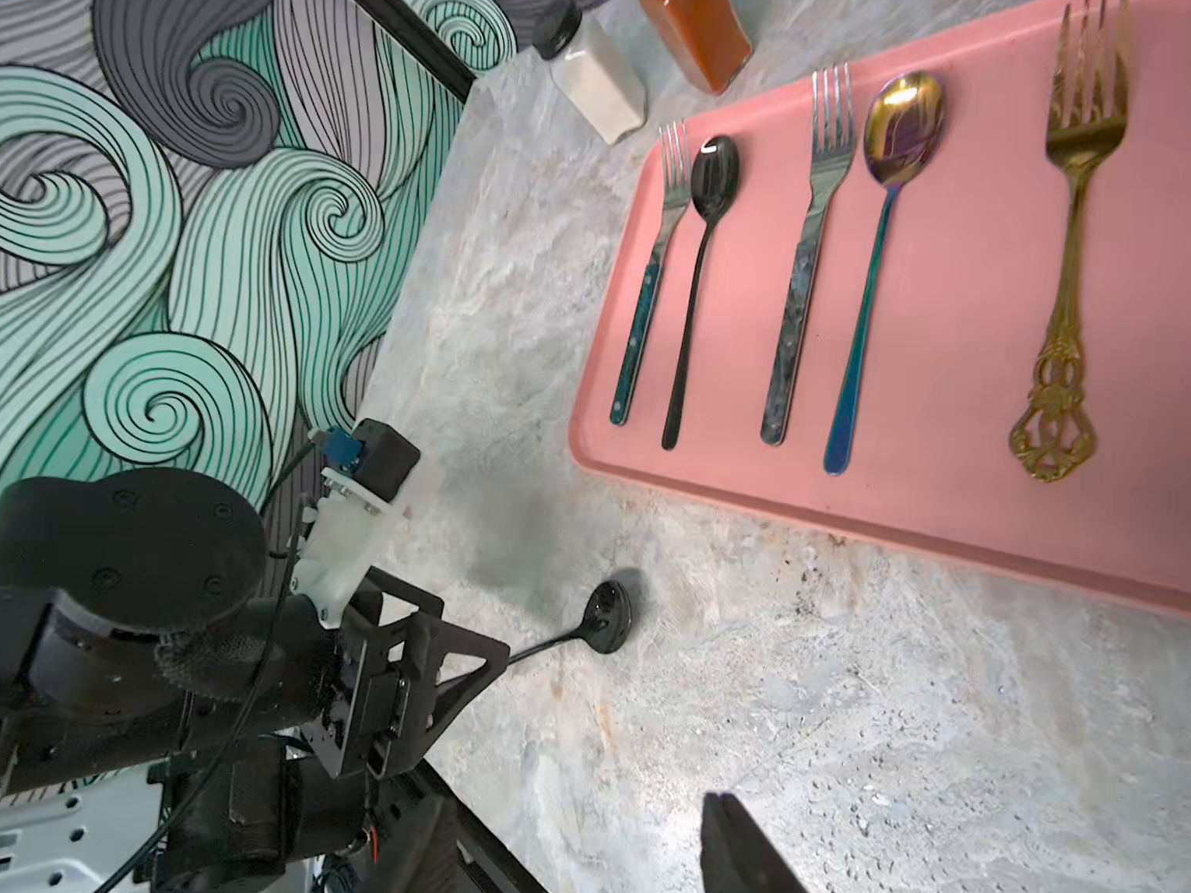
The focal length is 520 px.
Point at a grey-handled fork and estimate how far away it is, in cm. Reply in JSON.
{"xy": [834, 140], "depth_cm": 29.6}
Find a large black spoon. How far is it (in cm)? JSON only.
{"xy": [714, 170], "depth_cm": 33.4}
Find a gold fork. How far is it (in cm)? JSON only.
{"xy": [1052, 439], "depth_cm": 21.0}
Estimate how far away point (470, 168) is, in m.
0.646
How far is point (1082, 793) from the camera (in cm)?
18.8
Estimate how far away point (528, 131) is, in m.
0.572
